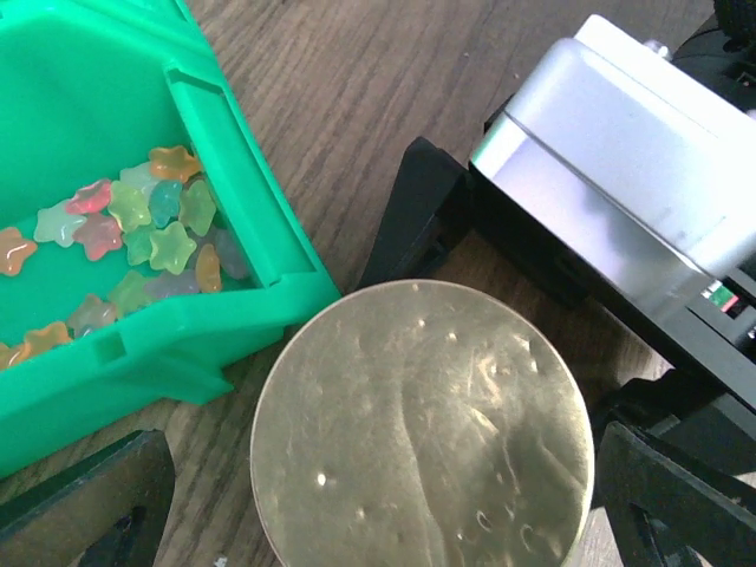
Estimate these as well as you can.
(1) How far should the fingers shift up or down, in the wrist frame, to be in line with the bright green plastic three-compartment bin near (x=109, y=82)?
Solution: 2.7 inches up
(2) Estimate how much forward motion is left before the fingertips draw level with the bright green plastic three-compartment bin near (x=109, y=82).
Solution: 3.9 inches
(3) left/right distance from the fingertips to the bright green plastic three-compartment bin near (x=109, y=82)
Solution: 3.7 inches to the left
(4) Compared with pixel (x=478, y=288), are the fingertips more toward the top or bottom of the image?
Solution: bottom
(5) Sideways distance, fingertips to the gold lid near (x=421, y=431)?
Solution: 0.3 inches to the right
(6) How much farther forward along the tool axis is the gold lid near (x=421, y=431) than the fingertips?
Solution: 0.6 inches
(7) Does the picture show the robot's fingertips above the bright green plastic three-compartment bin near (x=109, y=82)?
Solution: no
